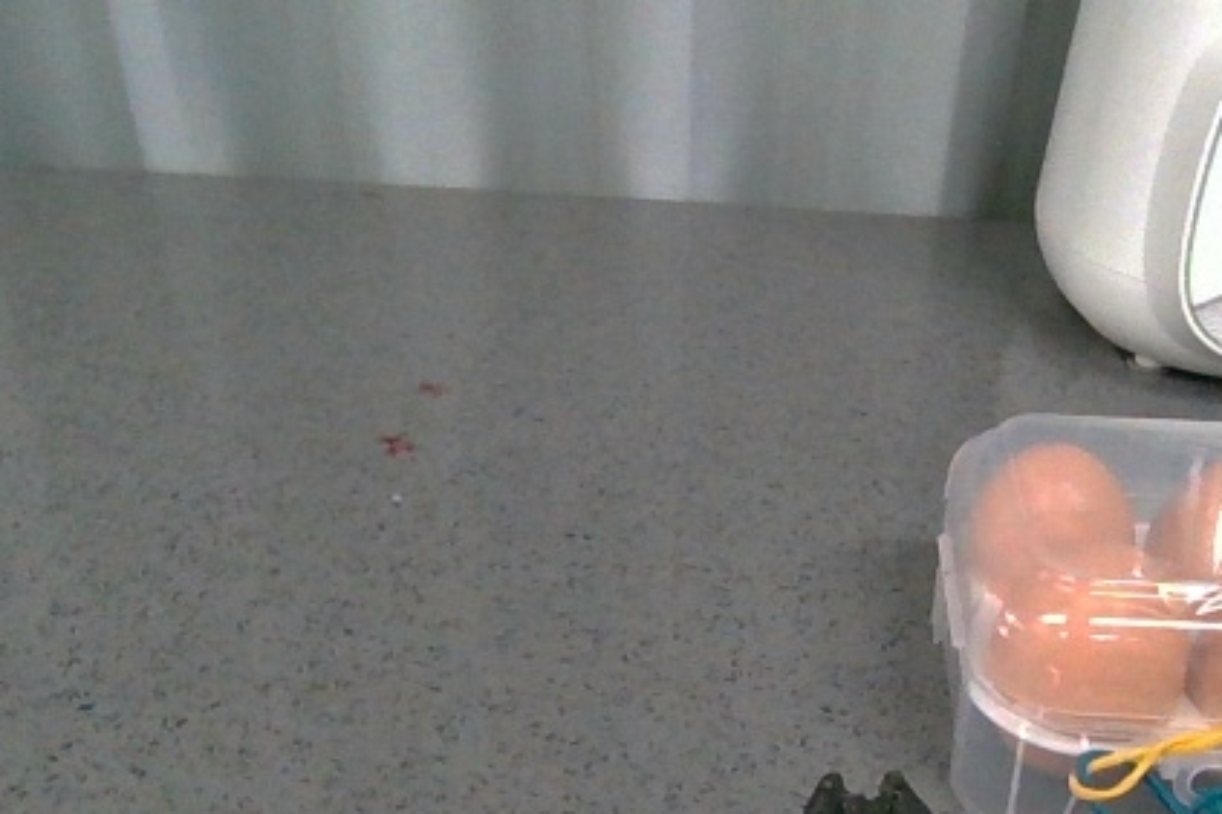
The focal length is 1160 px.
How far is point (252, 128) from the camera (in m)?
0.681
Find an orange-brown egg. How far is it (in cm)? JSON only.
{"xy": [1093, 642], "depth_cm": 23.1}
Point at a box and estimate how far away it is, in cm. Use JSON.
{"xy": [1183, 593], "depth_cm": 23.0}
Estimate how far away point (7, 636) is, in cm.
30.0
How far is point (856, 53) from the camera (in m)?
0.645
